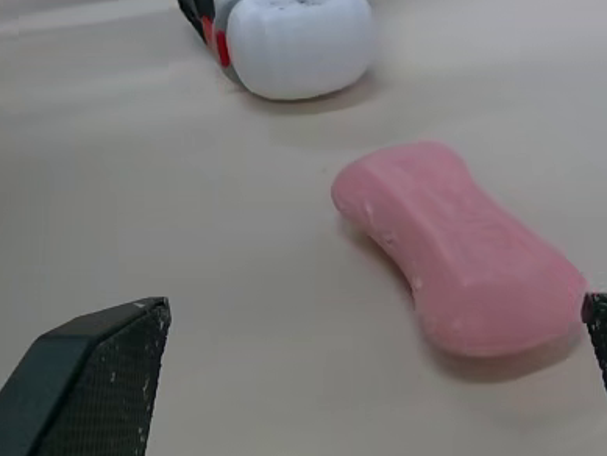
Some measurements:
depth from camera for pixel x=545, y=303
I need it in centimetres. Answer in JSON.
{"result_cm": 15.2}

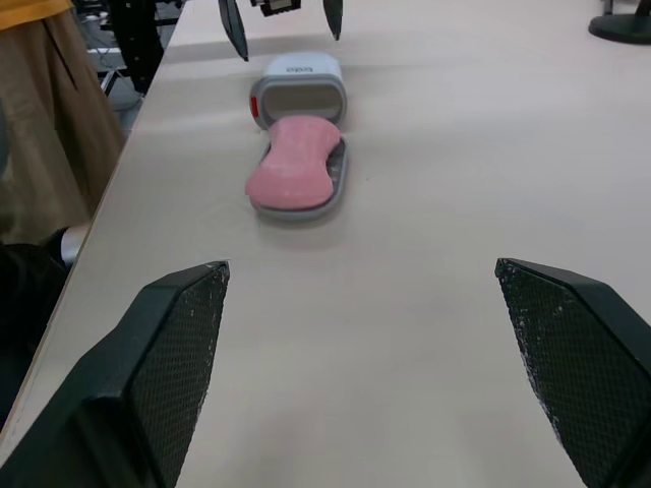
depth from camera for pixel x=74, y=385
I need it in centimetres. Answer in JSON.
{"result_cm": 5.7}

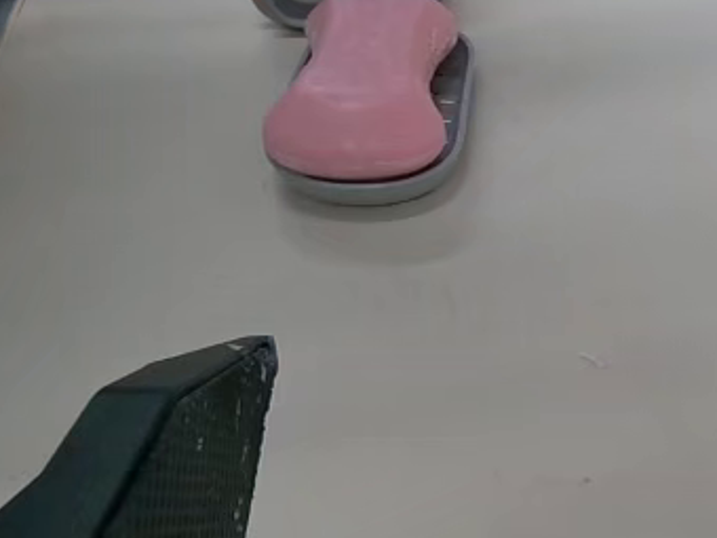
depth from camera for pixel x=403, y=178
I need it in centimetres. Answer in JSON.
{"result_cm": 22.7}

